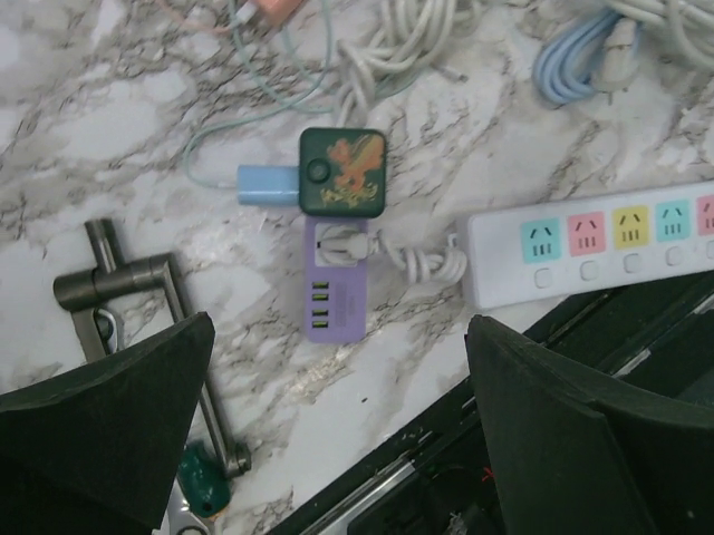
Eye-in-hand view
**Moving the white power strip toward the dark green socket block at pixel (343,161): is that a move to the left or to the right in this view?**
left

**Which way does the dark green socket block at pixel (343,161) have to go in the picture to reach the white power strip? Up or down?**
down

